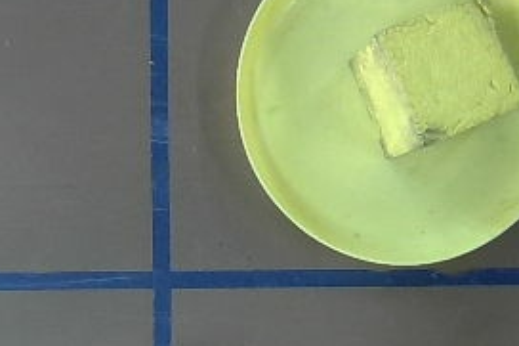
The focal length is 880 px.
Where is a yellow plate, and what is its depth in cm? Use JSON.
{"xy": [298, 123], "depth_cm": 48.8}
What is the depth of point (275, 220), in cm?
49.3
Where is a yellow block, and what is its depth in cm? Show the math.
Position in the image: (441, 73)
Edges: (366, 103), (503, 49)
Apparent size = √((503 - 366)² + (103 - 49)²) = 147 px
Real size ≈ 7.4 cm
Distance = focal length · real size / apparent size = 880 · 7.4 / 147 = 44.3 cm
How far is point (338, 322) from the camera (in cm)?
49.8
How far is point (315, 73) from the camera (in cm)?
48.7
